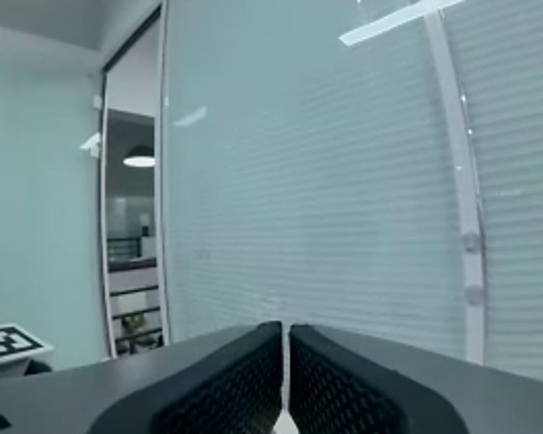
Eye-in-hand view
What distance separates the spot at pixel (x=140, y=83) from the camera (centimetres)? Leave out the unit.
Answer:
189.8
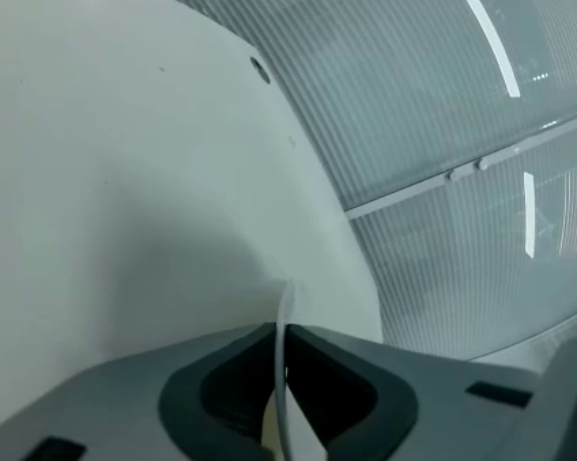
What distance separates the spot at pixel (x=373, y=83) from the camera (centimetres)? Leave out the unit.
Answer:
46.6
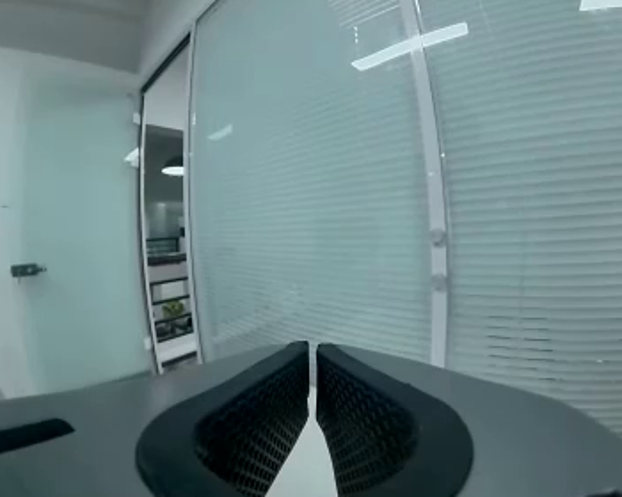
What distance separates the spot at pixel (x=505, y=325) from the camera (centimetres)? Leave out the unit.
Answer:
49.3
